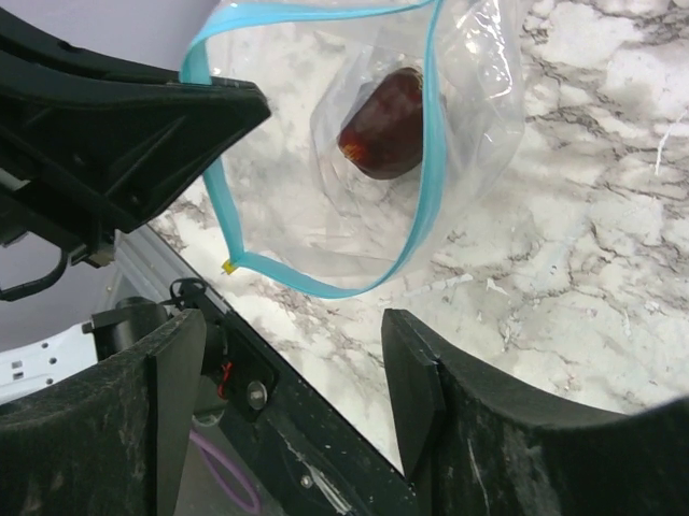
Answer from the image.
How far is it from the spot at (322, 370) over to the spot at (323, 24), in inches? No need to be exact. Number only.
14
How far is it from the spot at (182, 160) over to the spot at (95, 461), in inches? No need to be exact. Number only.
6
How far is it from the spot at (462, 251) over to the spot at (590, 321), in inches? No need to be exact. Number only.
4
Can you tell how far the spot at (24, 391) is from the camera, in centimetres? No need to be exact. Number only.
38
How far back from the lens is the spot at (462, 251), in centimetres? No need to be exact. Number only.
37
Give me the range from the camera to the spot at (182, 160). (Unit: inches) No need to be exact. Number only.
8
